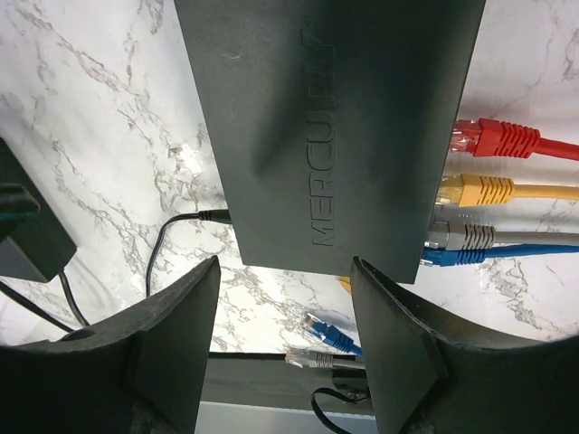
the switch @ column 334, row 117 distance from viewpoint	13.7 cm
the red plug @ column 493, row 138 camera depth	13.8 cm
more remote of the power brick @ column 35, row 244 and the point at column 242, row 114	the power brick @ column 35, row 244
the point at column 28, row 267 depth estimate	25.4 cm
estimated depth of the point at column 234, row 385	41.5 cm
